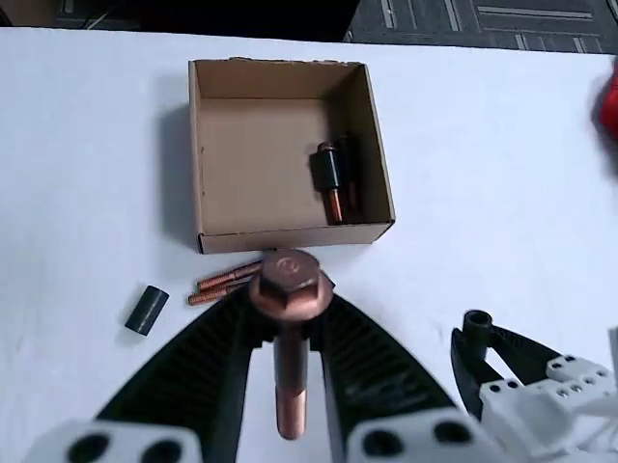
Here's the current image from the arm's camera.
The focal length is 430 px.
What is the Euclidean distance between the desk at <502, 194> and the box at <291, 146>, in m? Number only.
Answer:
0.215
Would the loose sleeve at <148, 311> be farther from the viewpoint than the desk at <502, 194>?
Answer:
No.
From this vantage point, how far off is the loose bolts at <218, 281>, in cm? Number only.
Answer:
35.3
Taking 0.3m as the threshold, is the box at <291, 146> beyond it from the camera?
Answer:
Yes.
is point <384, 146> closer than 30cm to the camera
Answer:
No.
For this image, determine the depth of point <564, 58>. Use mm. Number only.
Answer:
523
